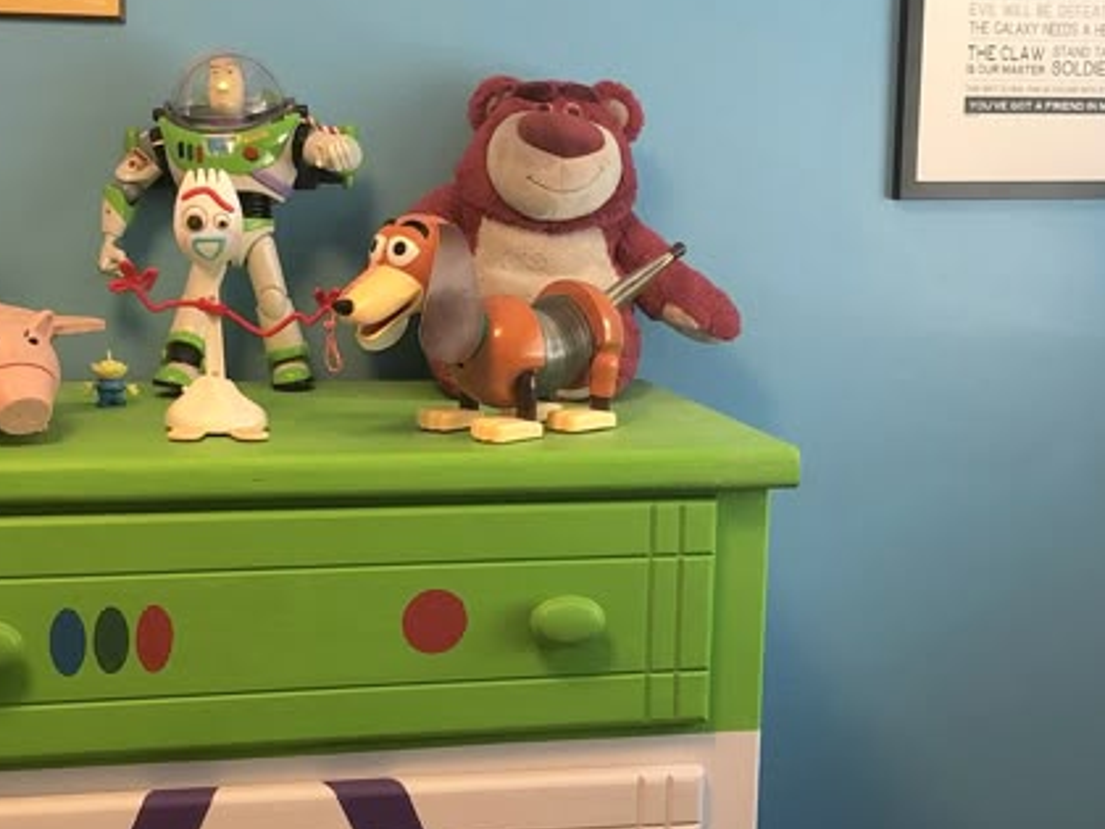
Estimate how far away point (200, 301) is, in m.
1.634
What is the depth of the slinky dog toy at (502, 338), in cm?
159.2
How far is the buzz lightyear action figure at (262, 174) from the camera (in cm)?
174.2
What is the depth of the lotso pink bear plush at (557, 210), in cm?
177.8
